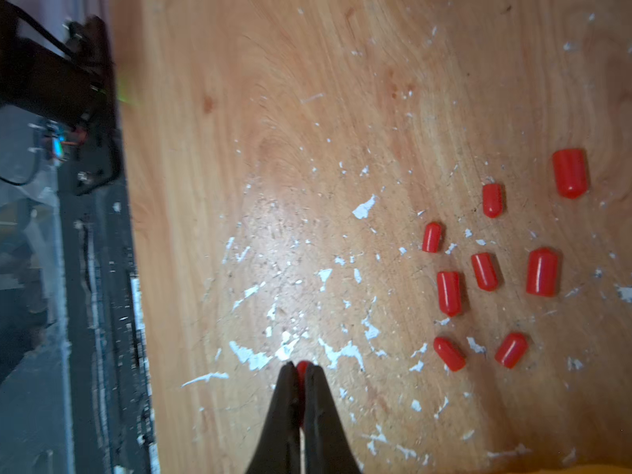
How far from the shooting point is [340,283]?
19.1 cm

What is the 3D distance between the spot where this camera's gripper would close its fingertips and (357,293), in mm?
96

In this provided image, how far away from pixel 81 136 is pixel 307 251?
1.005 ft

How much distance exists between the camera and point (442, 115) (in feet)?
0.581

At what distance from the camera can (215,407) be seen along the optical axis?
21.8 cm

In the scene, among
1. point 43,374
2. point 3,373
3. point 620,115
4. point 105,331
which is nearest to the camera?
point 620,115

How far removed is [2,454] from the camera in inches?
12.35

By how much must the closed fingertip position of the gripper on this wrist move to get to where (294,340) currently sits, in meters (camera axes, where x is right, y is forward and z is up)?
(-0.015, 0.103, -0.023)

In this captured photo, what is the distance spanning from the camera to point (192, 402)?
0.743 ft

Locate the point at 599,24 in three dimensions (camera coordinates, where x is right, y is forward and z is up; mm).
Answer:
(161, 153, 113)

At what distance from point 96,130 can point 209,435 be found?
0.318 metres

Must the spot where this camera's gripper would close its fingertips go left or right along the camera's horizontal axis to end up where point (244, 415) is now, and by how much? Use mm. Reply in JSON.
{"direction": "left", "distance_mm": 54}

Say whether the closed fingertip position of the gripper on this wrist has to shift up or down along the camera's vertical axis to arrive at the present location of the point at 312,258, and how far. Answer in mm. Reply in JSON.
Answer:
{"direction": "up", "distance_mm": 34}

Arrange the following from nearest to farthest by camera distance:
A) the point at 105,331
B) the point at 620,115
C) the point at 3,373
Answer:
the point at 620,115 < the point at 105,331 < the point at 3,373

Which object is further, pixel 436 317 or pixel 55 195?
pixel 55 195

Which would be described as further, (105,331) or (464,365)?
(105,331)

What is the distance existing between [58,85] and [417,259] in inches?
14.64

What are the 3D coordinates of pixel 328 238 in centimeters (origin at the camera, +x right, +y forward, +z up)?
(0.9, 19.7, -0.1)

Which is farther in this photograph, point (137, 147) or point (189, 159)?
point (137, 147)

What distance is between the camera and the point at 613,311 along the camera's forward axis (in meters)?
0.142

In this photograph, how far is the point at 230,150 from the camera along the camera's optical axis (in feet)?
0.768

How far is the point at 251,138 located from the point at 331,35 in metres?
0.099

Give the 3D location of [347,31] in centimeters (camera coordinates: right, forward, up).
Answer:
(2.4, 20.5, 15.0)

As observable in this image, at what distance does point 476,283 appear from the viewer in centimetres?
16.3

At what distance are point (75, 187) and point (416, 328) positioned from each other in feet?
1.265

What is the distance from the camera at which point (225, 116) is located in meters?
0.240

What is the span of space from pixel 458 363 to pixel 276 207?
157 millimetres
